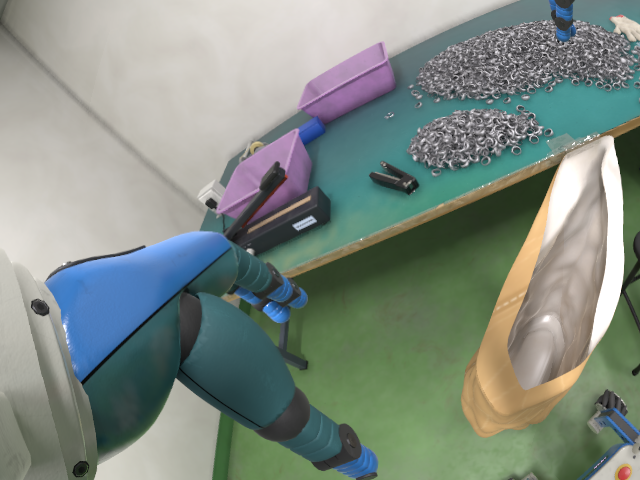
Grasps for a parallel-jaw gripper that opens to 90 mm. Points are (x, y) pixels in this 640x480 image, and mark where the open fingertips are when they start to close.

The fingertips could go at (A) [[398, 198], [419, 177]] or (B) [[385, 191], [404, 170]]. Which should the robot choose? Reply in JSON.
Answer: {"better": "B", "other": "off_balance"}

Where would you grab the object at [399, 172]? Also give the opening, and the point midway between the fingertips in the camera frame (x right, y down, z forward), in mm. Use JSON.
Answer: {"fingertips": [[384, 192], [406, 170]], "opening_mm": 77, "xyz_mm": [177, -138, 705]}

